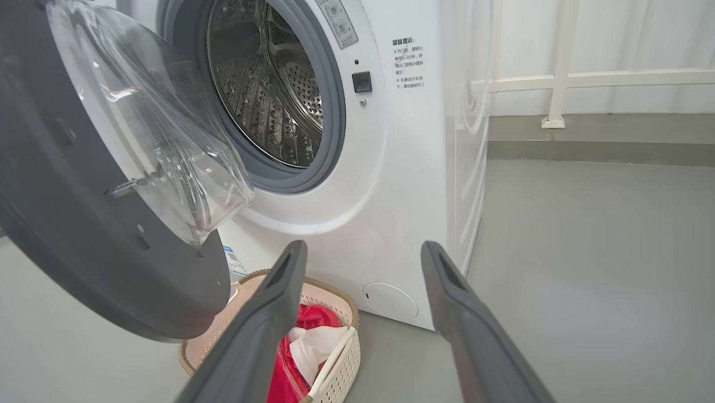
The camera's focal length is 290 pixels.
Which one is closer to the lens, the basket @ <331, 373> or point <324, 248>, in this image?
the basket @ <331, 373>
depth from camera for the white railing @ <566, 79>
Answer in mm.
1038 mm
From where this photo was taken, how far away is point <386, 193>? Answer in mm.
406 mm
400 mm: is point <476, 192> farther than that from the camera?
yep
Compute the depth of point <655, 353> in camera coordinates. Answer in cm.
45.4 cm
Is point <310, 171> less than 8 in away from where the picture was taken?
nope
